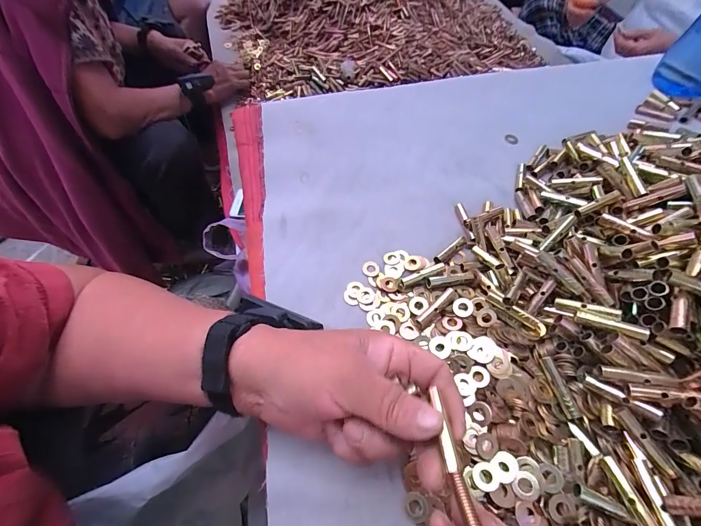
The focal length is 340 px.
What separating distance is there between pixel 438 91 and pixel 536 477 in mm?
451

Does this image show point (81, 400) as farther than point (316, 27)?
No

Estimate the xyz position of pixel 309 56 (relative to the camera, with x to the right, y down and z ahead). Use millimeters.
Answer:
(-106, -530, 862)

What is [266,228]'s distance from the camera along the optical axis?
0.342 m

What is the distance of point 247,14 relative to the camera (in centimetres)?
95.8

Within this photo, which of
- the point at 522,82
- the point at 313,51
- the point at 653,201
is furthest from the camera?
the point at 313,51

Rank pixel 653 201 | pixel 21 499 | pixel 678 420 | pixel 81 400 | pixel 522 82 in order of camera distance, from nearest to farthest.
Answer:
pixel 21 499
pixel 678 420
pixel 81 400
pixel 653 201
pixel 522 82

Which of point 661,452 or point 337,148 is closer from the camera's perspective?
point 661,452

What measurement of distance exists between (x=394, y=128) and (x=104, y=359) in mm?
371

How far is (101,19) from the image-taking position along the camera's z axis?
0.671 m

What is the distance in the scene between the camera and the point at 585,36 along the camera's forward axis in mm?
1086

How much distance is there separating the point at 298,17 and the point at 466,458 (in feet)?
3.527

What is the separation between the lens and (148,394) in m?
0.241

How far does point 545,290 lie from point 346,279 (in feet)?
0.558

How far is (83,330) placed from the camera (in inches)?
9.70

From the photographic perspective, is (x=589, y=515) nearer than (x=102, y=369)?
Yes

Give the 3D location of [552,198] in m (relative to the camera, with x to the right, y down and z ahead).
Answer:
(0.209, -0.066, 0.348)

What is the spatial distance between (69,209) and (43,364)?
2.055 feet

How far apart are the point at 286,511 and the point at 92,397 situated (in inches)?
6.75

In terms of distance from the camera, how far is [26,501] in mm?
206

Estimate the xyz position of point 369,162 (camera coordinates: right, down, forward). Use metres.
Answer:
(0.021, -0.112, 0.378)

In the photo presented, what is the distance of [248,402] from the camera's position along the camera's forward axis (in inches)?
8.31

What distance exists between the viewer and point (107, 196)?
2.276 feet
